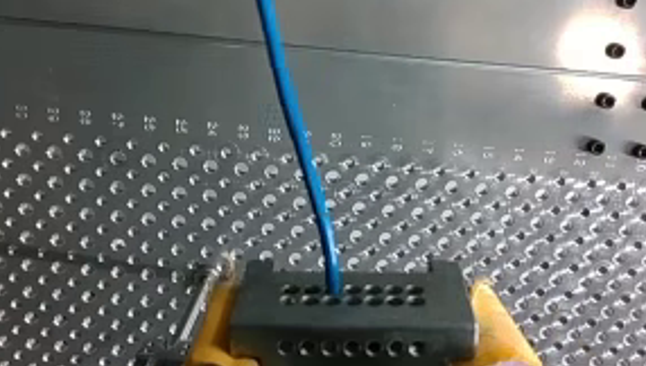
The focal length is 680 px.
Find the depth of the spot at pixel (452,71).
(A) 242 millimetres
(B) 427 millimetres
B
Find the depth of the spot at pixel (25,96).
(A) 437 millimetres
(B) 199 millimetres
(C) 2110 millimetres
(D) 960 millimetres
A
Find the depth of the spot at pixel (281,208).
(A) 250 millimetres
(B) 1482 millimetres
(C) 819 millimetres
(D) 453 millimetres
D
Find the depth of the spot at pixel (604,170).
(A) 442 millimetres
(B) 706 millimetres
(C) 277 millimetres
A
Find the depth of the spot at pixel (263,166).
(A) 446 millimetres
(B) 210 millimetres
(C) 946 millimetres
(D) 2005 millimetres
A
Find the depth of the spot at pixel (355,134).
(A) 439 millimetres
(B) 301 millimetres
A
